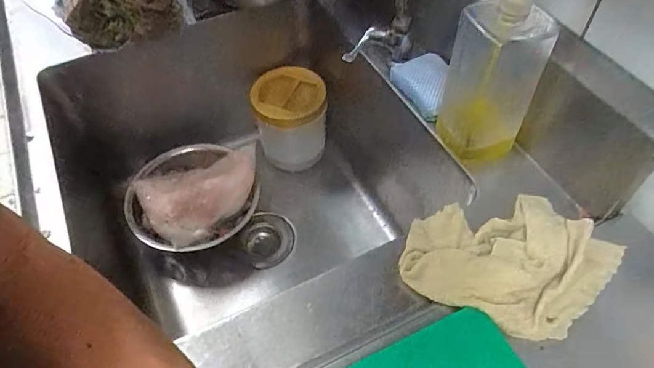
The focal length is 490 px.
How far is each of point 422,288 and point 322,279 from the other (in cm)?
10.5

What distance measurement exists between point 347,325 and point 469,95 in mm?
300

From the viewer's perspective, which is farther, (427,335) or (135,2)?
(135,2)

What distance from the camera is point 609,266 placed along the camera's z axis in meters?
0.487

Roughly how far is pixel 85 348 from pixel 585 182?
51.8cm

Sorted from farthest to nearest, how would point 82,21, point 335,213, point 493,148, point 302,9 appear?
1. point 335,213
2. point 302,9
3. point 82,21
4. point 493,148

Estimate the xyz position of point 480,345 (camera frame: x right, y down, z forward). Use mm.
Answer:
(136, 144, 435)

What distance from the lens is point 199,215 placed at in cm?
84.5

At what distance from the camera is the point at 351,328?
19.15 inches

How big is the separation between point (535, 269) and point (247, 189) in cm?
49.8

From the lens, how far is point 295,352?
0.475 meters

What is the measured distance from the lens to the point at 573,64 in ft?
1.620

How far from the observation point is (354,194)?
0.953 meters

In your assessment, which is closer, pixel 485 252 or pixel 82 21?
pixel 485 252

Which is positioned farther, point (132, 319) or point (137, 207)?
point (137, 207)

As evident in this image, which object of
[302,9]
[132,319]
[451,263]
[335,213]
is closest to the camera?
[132,319]

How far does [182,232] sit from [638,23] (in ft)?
2.305

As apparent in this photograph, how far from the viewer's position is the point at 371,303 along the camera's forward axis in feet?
1.634

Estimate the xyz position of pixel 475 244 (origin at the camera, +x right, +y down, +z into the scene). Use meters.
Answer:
(0.158, 0.064, 0.520)

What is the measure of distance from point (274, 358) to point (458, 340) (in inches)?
6.87

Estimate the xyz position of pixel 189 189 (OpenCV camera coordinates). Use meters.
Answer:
(-0.236, 0.010, 0.840)

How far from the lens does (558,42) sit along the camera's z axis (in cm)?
49.5

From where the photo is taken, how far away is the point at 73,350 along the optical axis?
272 mm
